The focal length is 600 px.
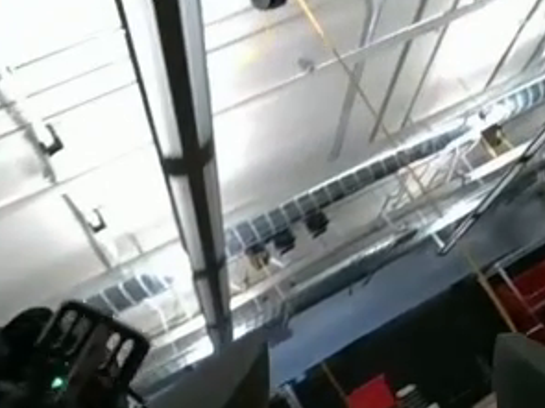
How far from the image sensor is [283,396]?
172.50 inches

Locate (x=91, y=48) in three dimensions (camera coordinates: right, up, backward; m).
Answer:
(-0.759, 0.650, -2.654)

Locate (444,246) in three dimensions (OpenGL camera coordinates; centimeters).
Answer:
(150.2, -37.2, -508.5)

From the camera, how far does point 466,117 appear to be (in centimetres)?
449.9

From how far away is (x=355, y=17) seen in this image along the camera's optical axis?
3344 mm

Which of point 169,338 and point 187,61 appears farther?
point 169,338

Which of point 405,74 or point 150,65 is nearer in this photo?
point 150,65

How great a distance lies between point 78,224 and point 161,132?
1.875 metres

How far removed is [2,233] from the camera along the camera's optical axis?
3394 millimetres

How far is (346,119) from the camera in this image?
161.42 inches

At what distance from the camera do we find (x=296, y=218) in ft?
14.351

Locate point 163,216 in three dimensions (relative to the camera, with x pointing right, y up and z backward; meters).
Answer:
(-0.707, -0.093, -4.005)

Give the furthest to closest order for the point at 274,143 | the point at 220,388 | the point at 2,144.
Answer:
the point at 274,143 → the point at 2,144 → the point at 220,388

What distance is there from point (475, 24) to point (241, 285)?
2.604m

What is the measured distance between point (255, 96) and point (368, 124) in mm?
1209

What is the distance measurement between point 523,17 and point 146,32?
3.491 m

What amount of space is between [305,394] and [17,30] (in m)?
3.217

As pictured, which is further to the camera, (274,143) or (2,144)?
(274,143)

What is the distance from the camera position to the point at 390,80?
13.139 feet

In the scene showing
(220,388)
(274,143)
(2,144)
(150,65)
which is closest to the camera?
(220,388)

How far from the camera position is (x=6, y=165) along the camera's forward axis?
2.989 metres

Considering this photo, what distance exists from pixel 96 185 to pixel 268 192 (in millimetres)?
1336

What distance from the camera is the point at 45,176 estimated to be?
3197 mm
